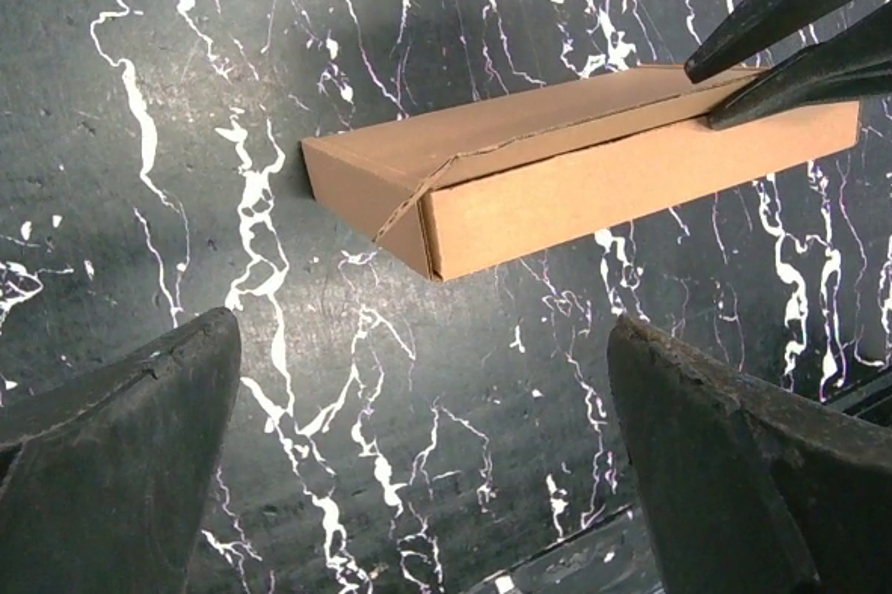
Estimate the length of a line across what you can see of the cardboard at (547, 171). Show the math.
Physical size ≈ 20.8 cm
Endpoints: (341, 216), (858, 105)
Size in pixels = sqrt((858 - 341)^2 + (216 - 105)^2) = 529 px
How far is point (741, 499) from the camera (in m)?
0.084
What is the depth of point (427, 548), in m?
0.356
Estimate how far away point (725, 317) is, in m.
0.429
